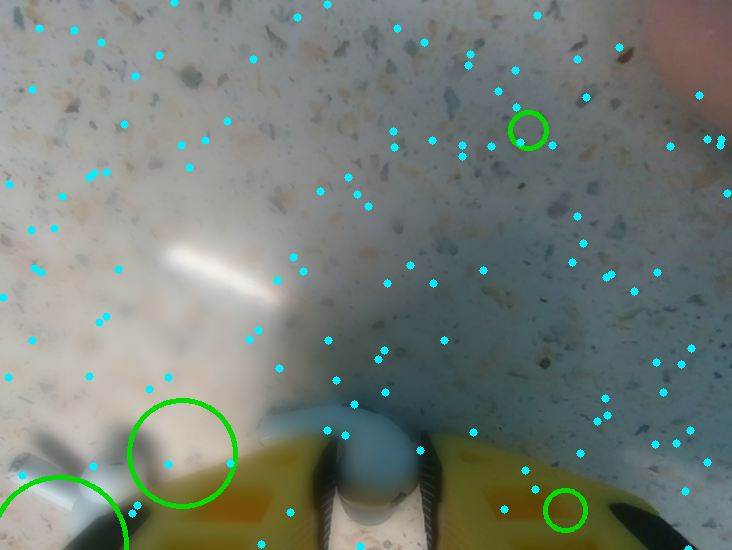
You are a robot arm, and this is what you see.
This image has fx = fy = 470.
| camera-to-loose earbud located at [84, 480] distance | 97 mm. |
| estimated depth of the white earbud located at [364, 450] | 83 mm. |
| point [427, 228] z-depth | 78 mm. |
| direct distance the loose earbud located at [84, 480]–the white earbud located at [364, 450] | 61 mm. |
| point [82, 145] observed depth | 83 mm. |
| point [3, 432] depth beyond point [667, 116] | 41 mm. |
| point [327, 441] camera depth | 84 mm. |
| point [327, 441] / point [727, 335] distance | 70 mm. |
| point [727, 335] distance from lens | 76 mm. |
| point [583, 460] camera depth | 87 mm. |
